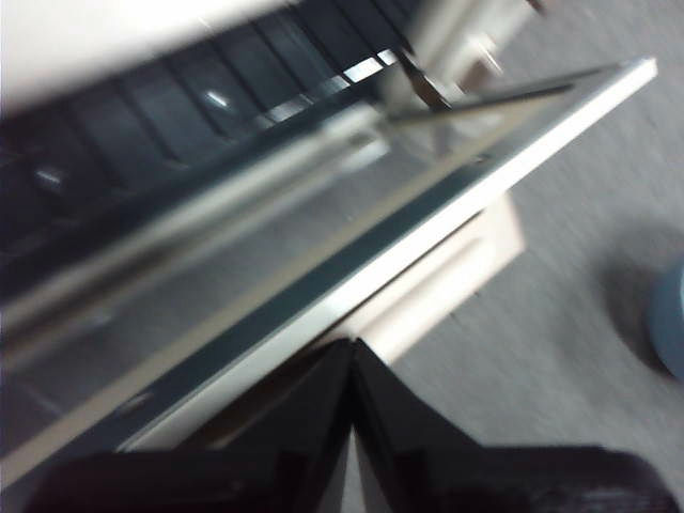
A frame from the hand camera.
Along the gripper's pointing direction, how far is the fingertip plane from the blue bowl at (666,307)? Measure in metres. roughly 0.211 m
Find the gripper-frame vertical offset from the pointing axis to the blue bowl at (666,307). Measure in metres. down 0.086 m
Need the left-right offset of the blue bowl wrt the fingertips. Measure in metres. right 0.226 m
